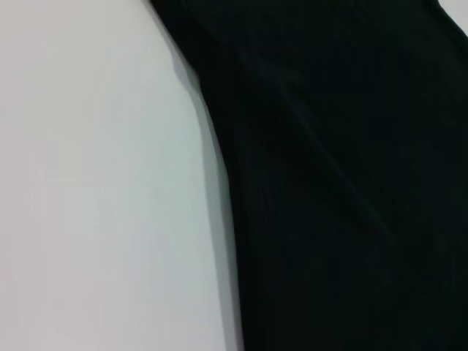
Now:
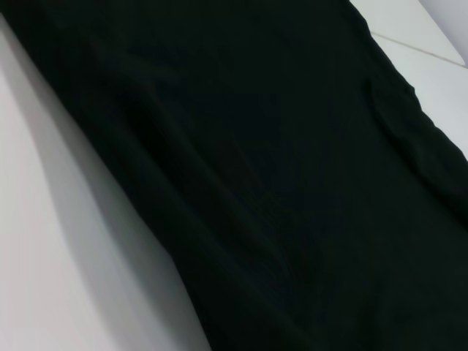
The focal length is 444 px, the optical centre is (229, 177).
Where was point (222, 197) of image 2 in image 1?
[342, 186]
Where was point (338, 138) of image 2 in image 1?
[447, 148]
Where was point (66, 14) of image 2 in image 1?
[216, 25]
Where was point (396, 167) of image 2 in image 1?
out of view
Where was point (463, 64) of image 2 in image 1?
out of view
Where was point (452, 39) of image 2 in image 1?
out of view
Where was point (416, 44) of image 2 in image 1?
out of view
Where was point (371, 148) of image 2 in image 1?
out of view
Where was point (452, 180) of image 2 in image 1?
out of view
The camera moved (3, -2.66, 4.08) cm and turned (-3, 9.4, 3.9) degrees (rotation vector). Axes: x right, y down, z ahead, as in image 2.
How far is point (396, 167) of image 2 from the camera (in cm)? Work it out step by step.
Match in image 1: out of view, so can't triangulate
Depth ~ 44.4 cm
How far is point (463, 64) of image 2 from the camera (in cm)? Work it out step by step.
Match in image 1: out of view, so can't triangulate
Depth ~ 87.5 cm
